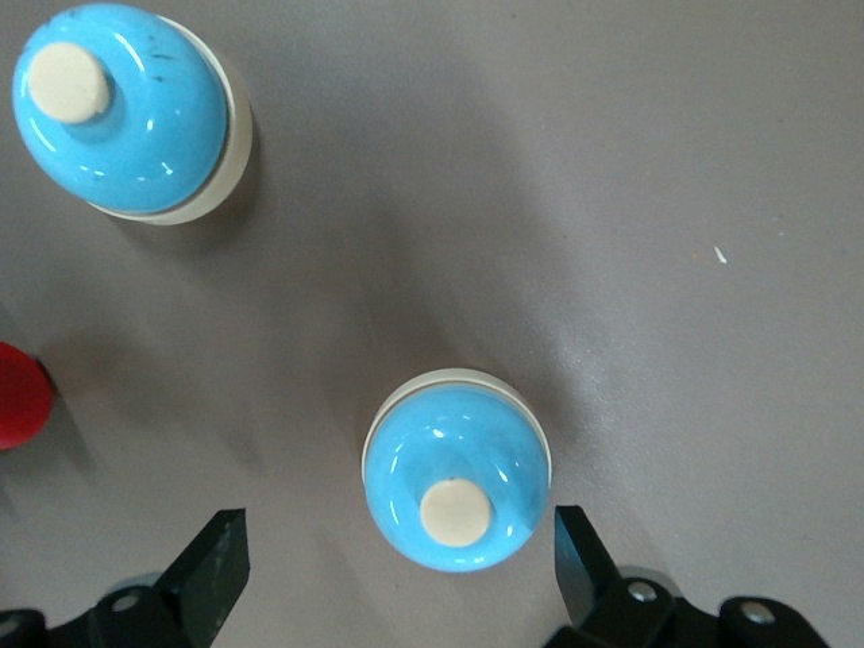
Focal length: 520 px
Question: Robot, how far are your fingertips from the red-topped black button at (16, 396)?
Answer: 13.4 cm in a straight line.

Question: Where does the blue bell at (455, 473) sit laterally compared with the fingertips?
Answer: That's 1.6 cm right.

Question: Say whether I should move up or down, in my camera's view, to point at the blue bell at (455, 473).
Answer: Shift up, then it points at the blue bell at (455, 473).

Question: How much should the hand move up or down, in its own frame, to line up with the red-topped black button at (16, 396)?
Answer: The gripper's vertical error to the red-topped black button at (16, 396), expressed in its own frame, is 3.5 cm up.

